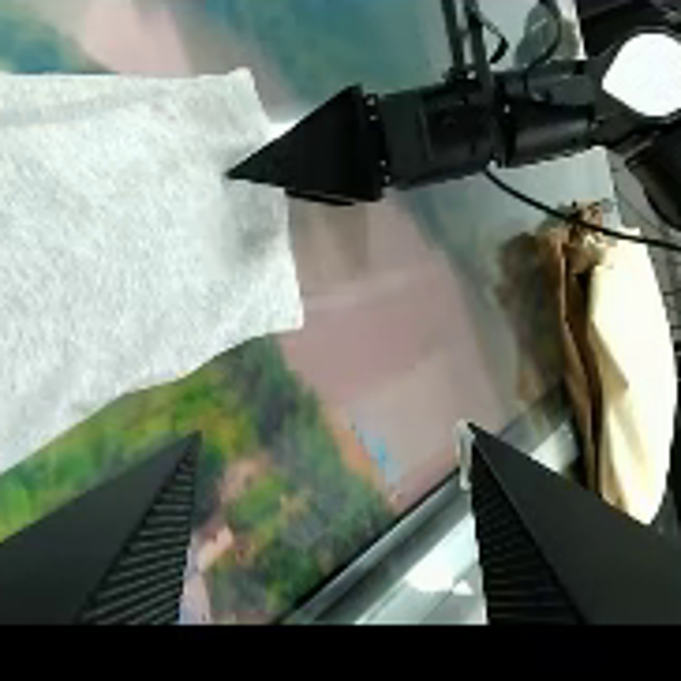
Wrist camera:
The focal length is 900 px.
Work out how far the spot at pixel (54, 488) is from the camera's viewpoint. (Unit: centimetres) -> It's about 43.5 cm away.
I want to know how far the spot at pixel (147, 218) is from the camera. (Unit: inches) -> Looks like 18.0 in.
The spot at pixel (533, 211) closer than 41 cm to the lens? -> No
